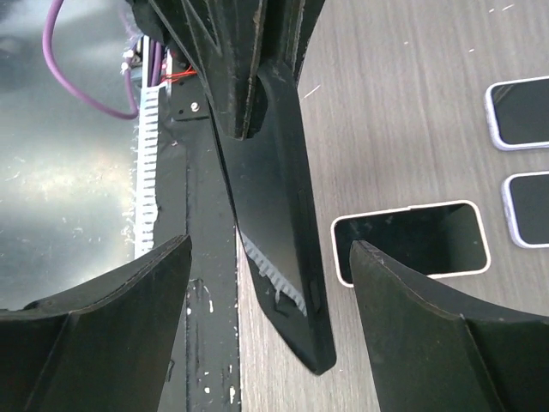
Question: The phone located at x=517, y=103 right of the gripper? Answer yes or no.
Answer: Yes.

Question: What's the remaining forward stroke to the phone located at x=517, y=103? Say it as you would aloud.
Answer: Twenty-three centimetres.

